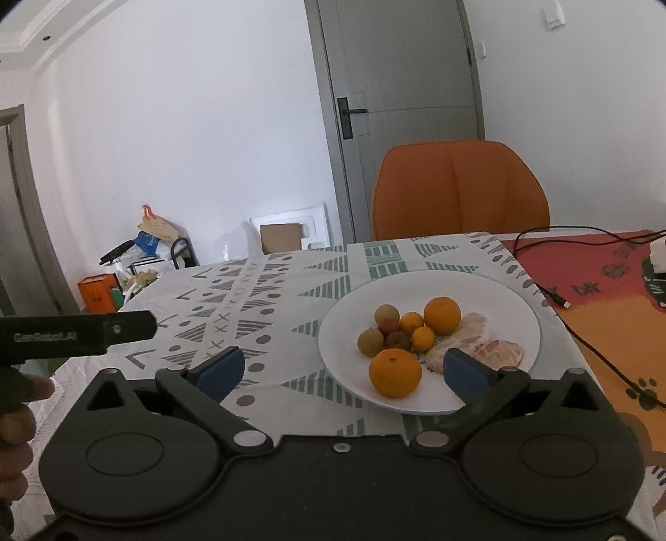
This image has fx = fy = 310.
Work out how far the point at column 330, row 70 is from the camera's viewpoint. 142.2 cm
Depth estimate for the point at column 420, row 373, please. 23.7 cm
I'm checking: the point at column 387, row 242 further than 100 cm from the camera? no
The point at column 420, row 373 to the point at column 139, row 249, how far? 210.3 cm
